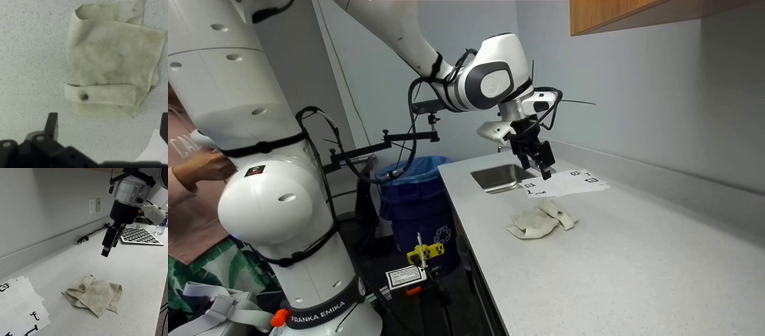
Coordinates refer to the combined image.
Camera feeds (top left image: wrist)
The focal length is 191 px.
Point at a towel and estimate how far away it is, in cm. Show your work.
Position in the image: (112, 54)
Opposite edges: (66, 55), (159, 60)
Size in pixels = √((159 - 66)² + (60 - 55)²) = 93 px
Actual size ≈ 15.6 cm
Depth = focal length × actual size / size in pixels = 191 × 15.6 / 93 = 32.0 cm
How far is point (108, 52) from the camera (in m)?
0.308
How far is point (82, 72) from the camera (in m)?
0.339
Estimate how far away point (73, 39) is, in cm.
30.7
